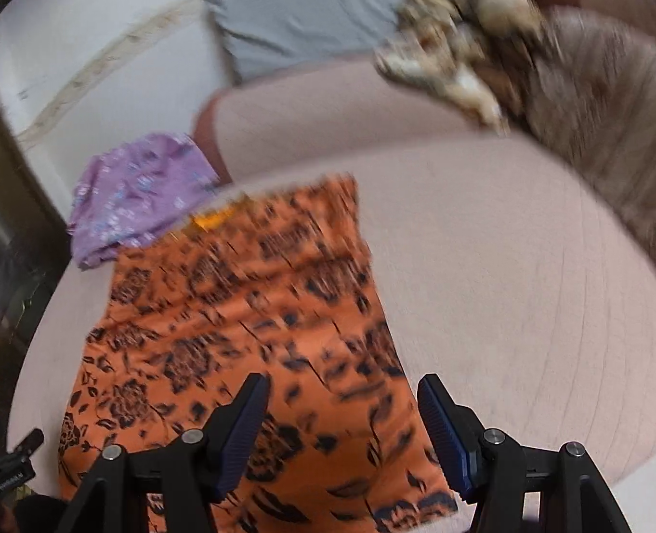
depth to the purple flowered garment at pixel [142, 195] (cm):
58.6
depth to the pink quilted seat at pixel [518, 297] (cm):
28.2
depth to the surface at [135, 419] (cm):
26.4
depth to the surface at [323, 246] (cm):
38.6
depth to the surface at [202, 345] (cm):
32.3
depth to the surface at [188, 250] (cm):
46.4
